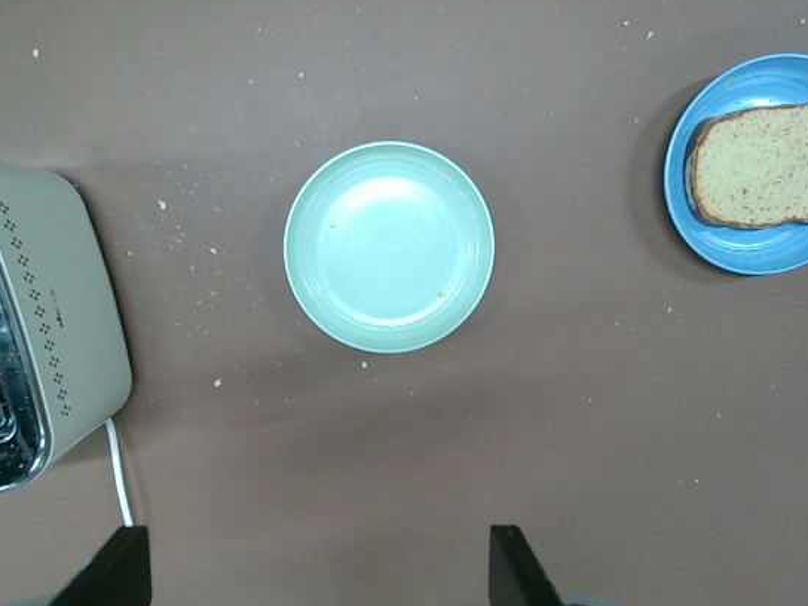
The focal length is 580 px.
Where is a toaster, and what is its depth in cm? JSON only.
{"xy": [5, 357], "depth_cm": 40.0}
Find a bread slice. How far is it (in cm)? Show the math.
Position in the image: (758, 161)
Opposite edges: (754, 109), (765, 226)
Size in pixels = sqrt((765 - 754)^2 + (226 - 109)^2) = 118 px
Real size ≈ 10.8 cm
Distance = focal length * real size / size in pixels = 580 * 10.8 / 118 = 53.1 cm
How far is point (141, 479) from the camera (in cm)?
61.1
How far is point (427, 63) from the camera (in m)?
0.533
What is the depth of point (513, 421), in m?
0.597
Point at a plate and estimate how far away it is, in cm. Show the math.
Position in the image: (388, 232)
Opposite edges: (284, 248), (493, 248)
Size in pixels = 493 - 284 = 209 px
Real size ≈ 19.8 cm
Distance = focal length * real size / size in pixels = 580 * 19.8 / 209 = 54.9 cm
